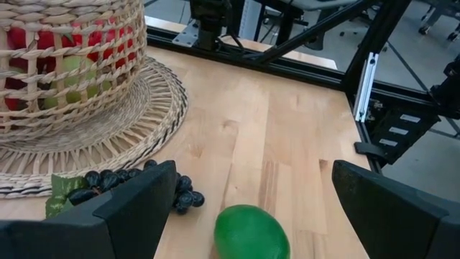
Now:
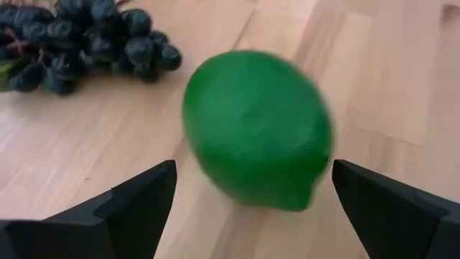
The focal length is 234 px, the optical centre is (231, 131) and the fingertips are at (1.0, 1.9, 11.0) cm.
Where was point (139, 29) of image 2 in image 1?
[186, 188]
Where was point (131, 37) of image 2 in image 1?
[183, 192]
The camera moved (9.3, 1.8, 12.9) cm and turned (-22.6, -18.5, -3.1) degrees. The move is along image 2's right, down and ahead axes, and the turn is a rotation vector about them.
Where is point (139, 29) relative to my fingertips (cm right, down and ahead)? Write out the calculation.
In image 1: (186, 188)
Lens distortion: small
With the camera's turn undone = (186, 188) rotated by (22.6, 18.5, 3.1) degrees = (263, 93)
Parallax in x = 263 - 139 = 124 px
Pixels from centre = 263 - 231 = 32 px
Depth = (focal length * move right - pixels from centre * move ahead) / parallax = (234 * 9.3 - 32 * 12.9) / 124 = (2176.2 - 412.8) / 124 = 1763.4 / 124 = 14.2 cm
Right of the camera = (x - centre x) * depth / focal length = (139 - 231) * 14.2 / 234 = -5.6 cm
Down from the camera = (y - centre y) * depth / focal length = (29 - 131) * 14.2 / 234 = -6.2 cm
From the fingertips = (right, down, depth) - fingertips = (-5.6, -6.2, 14.2) - (1.0, 1.9, 11.0) = (-6.6, -8.1, 3.2) cm
Would the fingertips close on that exact spot? no
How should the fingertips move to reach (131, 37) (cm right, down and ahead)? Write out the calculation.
In image 1: (183, 192)
Lens distortion: small
With the camera's turn undone = (183, 192) rotated by (22.6, 18.5, 3.1) degrees = (260, 97)
Parallax in x = 260 - 131 = 129 px
Pixels from centre = 260 - 231 = 29 px
Depth = (focal length * move right - pixels from centre * move ahead) / parallax = (234 * 9.3 - 29 * 12.9) / 129 = (2176.2 - 374.1) / 129 = 1802.1 / 129 = 14.0 cm
Right of the camera = (x - centre x) * depth / focal length = (131 - 231) * 14.0 / 234 = -6.0 cm
Down from the camera = (y - centre y) * depth / focal length = (37 - 131) * 14.0 / 234 = -5.6 cm
From the fingertips = (right, down, depth) - fingertips = (-6.0, -5.6, 14.0) - (1.0, 1.9, 11.0) = (-7.0, -7.5, 3.0) cm
Would the fingertips close on that exact spot? no
